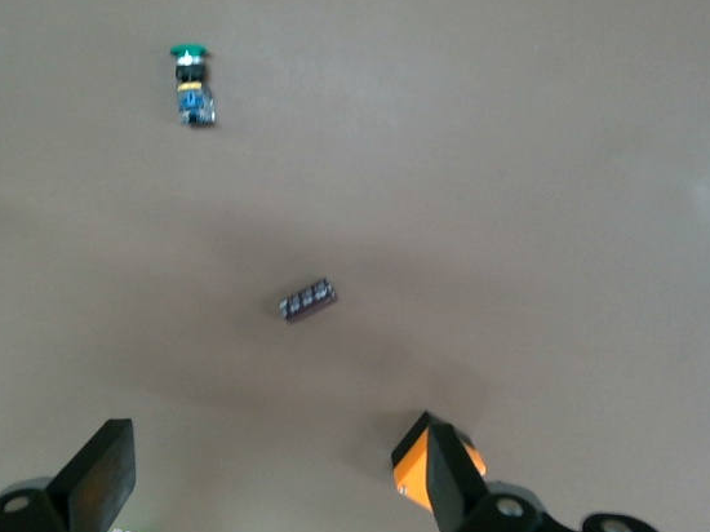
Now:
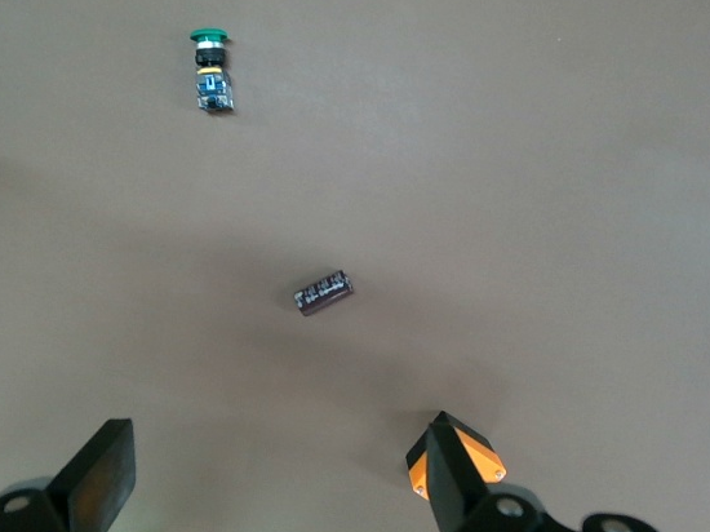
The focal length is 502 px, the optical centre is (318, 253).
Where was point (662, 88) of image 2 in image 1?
[638, 95]
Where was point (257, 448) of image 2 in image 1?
[247, 449]
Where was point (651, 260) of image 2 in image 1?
[626, 263]
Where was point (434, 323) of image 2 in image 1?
[416, 327]
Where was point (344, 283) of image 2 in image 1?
[327, 291]
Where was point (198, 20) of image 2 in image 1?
[177, 33]
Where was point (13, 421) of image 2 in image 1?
[10, 427]
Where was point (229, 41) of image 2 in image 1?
[208, 55]
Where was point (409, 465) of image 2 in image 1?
[394, 463]
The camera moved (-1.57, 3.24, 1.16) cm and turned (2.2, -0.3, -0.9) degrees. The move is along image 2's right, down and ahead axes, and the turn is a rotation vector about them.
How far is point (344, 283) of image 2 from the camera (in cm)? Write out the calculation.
Match in image 1: (327, 291)
Lens distortion: small
With the camera's turn undone = (327, 291) rotated by (-2.2, 0.3, 0.9) degrees = (329, 311)
Parallax in y = 311 - 283 = 28 px
Pixels from centre = 311 - 253 = 58 px
Depth = (focal length * move down - pixels from centre * move ahead) / parallax = (502 * 3.24 - 58 * 1.16) / 28 = (1626.48 - 67.28) / 28 = 1559.2 / 28 = 55.7 cm
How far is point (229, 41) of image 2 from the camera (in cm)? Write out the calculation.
Match in image 1: (208, 55)
Lens distortion: small
With the camera's turn undone = (208, 55) rotated by (-2.2, 0.3, 0.9) degrees = (215, 76)
Parallax in y = 76 - 41 = 35 px
Pixels from centre = 76 - 253 = -177 px
Depth = (focal length * move down - pixels from centre * move ahead) / parallax = (502 * 3.24 - (-177) * 1.16) / 35 = (1626.48 - (-205.32)) / 35 = 1831.8 / 35 = 52.3 cm
